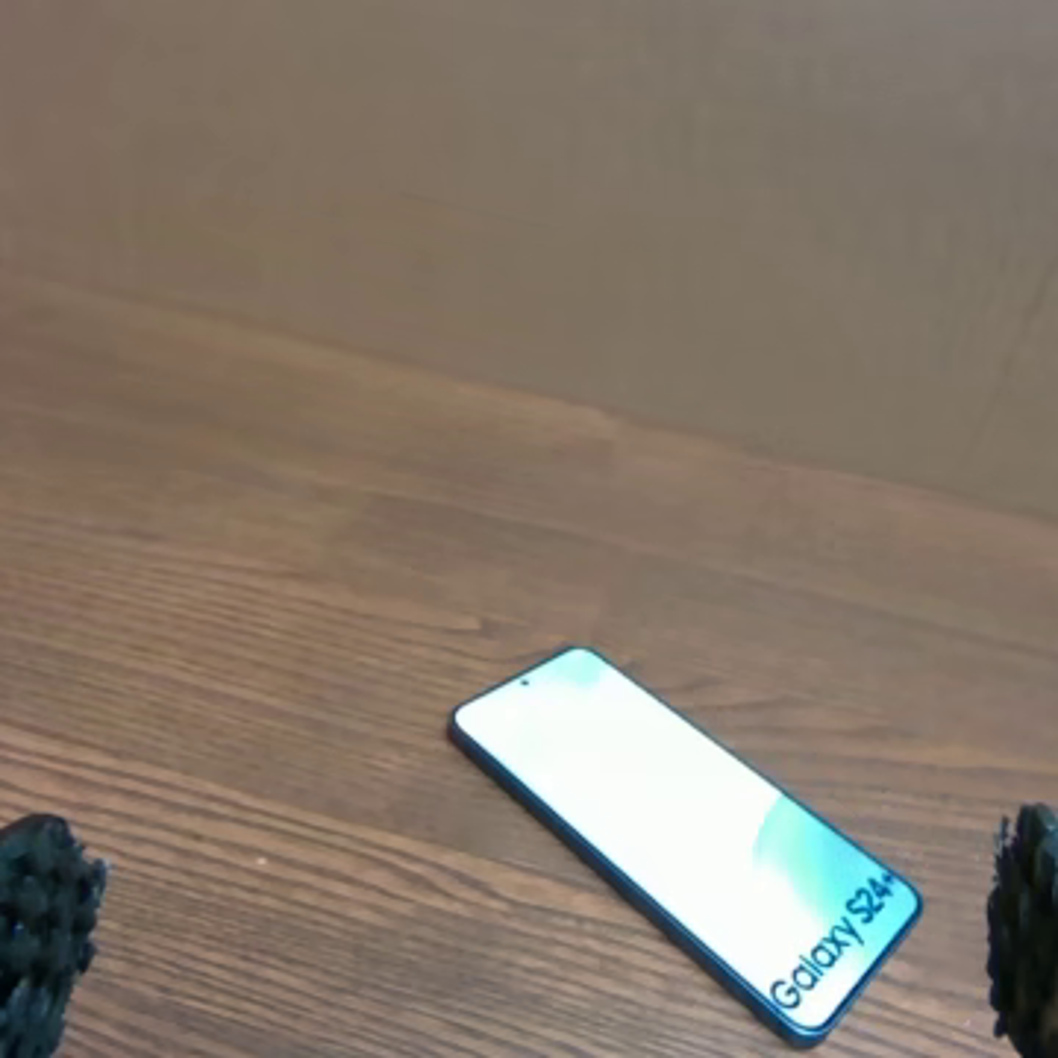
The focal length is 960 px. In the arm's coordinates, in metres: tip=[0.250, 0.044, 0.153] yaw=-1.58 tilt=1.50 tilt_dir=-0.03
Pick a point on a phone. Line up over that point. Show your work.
Phone: pixel (686, 839)
Spot straight below the gripper: below the picture
Error right in the picture ≈ 0.076 m
Error up in the picture ≈ 0.154 m
Picture right, in the arm's axes = (cos(yaw), sin(yaw)) = (cos(-1.58), sin(-1.58)) = (-0.009, -1.000)
Picture up, in the arm's axes = (-sin(yaw), cos(yaw)) = (1.000, -0.009)
Move = error right × picture right + error up × picture up = 0.076 × (-0.009, -1.000) + 0.154 × (1.000, -0.009) = (0.153, -0.077) m
New position = tip + move = (0.250, 0.044) + (0.153, -0.077) = (0.403, -0.033) m
Length of the move = √(0.153² + (-0.077)²) = 0.171 m
Already lined up (within 0.02 m)? 0.171 ≥ 0.02, so no
